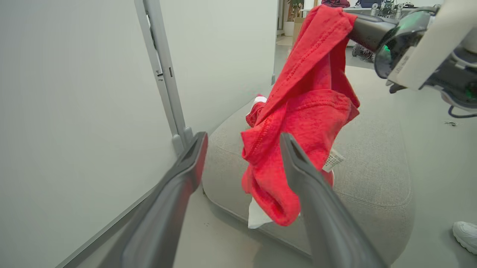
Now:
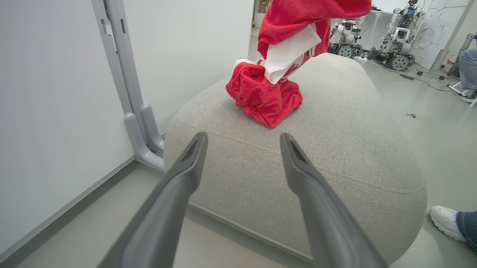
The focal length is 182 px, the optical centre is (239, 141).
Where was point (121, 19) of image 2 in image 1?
[169, 67]
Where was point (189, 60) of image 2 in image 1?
[220, 87]
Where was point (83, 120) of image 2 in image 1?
[144, 142]
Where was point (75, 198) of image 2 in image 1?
[136, 199]
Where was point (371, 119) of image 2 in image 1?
[371, 140]
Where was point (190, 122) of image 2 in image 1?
[219, 145]
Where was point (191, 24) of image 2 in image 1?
[221, 58]
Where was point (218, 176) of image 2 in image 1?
[239, 186]
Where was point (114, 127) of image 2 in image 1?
[164, 145]
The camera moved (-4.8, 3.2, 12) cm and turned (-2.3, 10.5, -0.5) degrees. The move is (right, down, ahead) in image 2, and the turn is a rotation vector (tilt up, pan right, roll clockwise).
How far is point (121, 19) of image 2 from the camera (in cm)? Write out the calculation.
In image 1: (169, 67)
Lens distortion: too large to triangulate
Depth by eye ≈ 47.6 cm
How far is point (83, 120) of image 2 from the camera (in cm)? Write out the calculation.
In image 1: (144, 142)
Lens distortion: too large to triangulate
Depth by eye ≈ 46.6 cm
